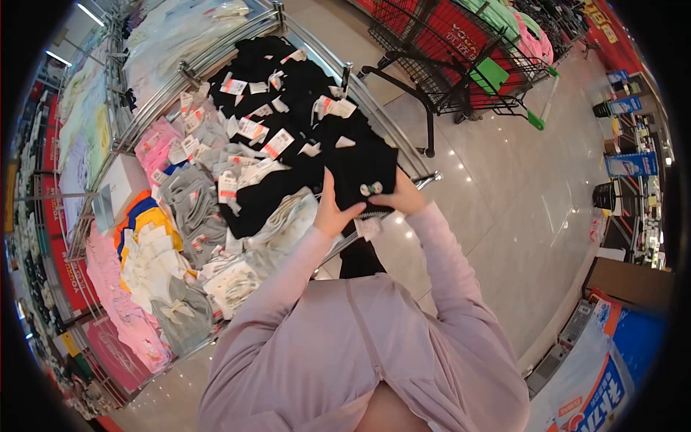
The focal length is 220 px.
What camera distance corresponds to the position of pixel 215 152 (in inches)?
21.03

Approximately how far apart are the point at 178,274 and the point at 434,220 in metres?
0.697

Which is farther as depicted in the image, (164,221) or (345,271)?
(345,271)

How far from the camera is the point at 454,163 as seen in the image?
144.3 cm

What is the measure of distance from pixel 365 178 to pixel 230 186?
1.201 ft

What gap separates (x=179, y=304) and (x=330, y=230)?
1.938 ft

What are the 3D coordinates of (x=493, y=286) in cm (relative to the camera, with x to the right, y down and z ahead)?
(129.4, 59.6, 154.0)

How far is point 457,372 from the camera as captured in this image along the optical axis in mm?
191

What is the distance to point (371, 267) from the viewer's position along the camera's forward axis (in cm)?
82.1

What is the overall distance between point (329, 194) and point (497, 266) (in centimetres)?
178.8

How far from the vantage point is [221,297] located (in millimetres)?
516

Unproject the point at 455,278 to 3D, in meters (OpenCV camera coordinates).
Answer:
(0.189, 0.104, 0.334)

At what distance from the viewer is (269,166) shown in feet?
1.753

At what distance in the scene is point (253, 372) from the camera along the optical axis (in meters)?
0.209

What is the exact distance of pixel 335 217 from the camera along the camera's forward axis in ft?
1.294

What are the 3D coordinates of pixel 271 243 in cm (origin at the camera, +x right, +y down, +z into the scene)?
(-18.8, 6.5, 54.5)

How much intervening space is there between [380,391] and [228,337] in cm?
25.1

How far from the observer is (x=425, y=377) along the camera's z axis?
0.184 meters

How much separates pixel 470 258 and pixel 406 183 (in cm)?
144.6
